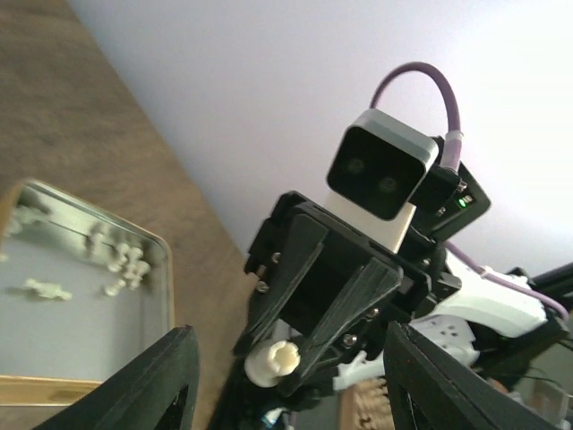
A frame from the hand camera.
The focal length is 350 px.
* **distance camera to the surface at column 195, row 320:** 51.6 cm
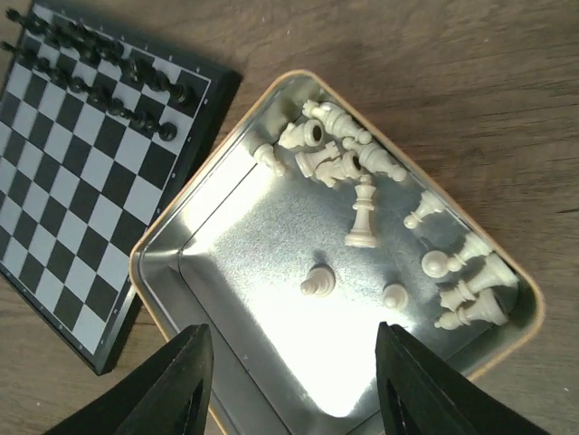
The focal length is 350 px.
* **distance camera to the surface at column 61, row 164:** 33.7 cm
